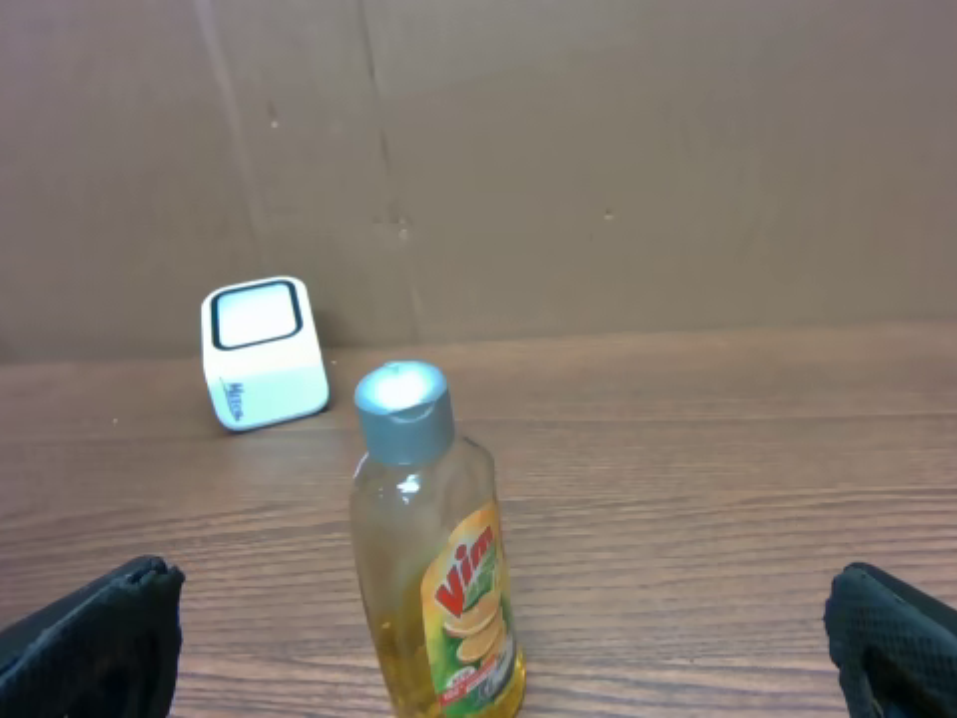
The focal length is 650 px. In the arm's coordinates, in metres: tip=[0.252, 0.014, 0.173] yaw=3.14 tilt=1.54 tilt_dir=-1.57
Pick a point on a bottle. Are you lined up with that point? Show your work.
Bottle: at (431, 561)
Spot straight below the gripper: below the picture
Error right in the picture ≈ -0.039 m
Error up in the picture ≈ 0.097 m
Picture right, in the arm's axes = (cos(yaw), sin(yaw)) = (cos(3.14), sin(3.14)) = (-1.000, 0.002)
Picture up, in the arm's axes = (-sin(yaw), cos(yaw)) = (-0.002, -1.000)
Move = error right · picture right + error up · picture up = -0.039 · (-1.000, 0.002) + 0.097 · (-0.002, -1.000) = (0.039, -0.097) m
New position = tip + move = (0.252, 0.014) + (0.039, -0.097) = (0.291, -0.083) m
Distance to move = √(0.039² + (-0.097)²) = 0.105 m
Lined up (within 0.02 m)? 0.105 ≥ 0.02, so no
